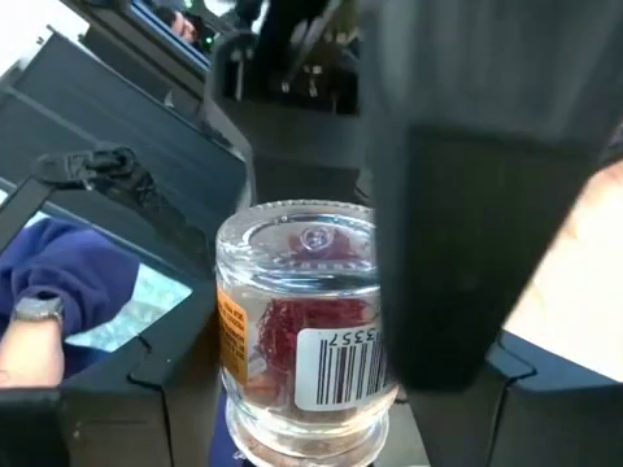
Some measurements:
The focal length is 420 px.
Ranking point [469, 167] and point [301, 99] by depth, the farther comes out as point [301, 99].
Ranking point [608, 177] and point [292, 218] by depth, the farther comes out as point [608, 177].
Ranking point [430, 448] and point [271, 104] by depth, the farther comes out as point [271, 104].
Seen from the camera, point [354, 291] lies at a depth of 0.069 meters.
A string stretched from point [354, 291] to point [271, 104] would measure 0.093 meters.
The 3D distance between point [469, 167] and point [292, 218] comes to 0.046 meters.
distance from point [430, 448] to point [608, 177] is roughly 0.497 meters
